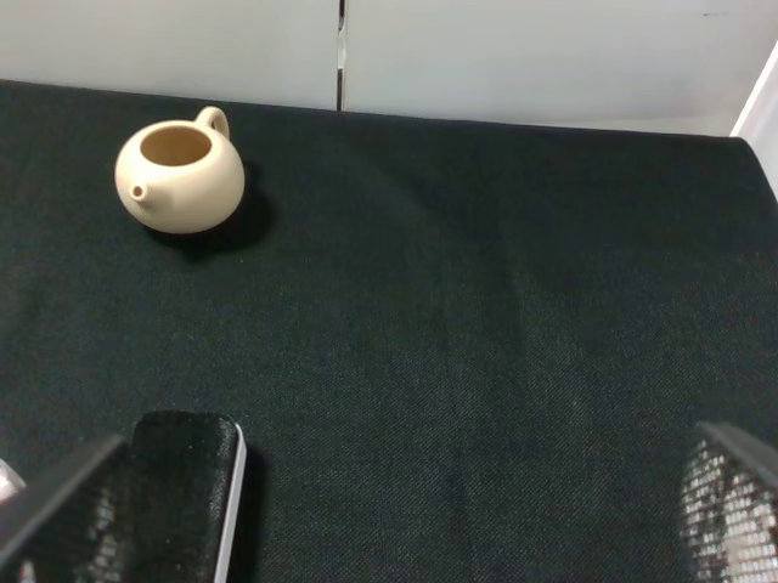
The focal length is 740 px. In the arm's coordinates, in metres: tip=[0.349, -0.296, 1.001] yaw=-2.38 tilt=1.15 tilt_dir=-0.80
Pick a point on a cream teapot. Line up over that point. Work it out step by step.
Cream teapot: at (180, 177)
Going straight down, the gripper lands: below the picture
Gap right in the picture: about -0.129 m
Gap up in the picture: about 0.327 m
Picture right, in the arm's axes = (cos(yaw), sin(yaw)) = (cos(-2.38), sin(-2.38)) = (-0.724, -0.690)
Picture up, in the arm's axes = (-sin(yaw), cos(yaw)) = (0.690, -0.724)
Move = gap right * picture right + gap up * picture up = -0.129 * (-0.724, -0.690) + 0.327 * (0.690, -0.724) = (0.319, -0.148) m
New position = tip + move = (0.349, -0.296) + (0.319, -0.148) = (0.668, -0.444) m
Distance to move = sqrt(0.319^2 + (-0.148)^2) = 0.352 m
Already lined up (within 0.02 m)? 0.352 >= 0.02, so no
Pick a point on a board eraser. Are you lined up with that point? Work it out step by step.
Board eraser: at (175, 491)
Going straight down, the gripper lands: below the picture
Gap right in the picture: about -0.100 m
Gap up in the picture: about 0.121 m
Picture right, in the arm's axes = (cos(yaw), sin(yaw)) = (cos(-2.38), sin(-2.38)) = (-0.724, -0.690)
Picture up, in the arm's axes = (-sin(yaw), cos(yaw)) = (0.690, -0.724)
Move = gap right * picture right + gap up * picture up = -0.100 * (-0.724, -0.690) + 0.121 * (0.690, -0.724) = (0.156, -0.019) m
New position = tip + move = (0.349, -0.296) + (0.156, -0.019) = (0.505, -0.315) m
Distance to move = sqrt(0.156^2 + (-0.019)^2) = 0.157 m
Lined up (within 0.02 m)? 0.157 >= 0.02, so no
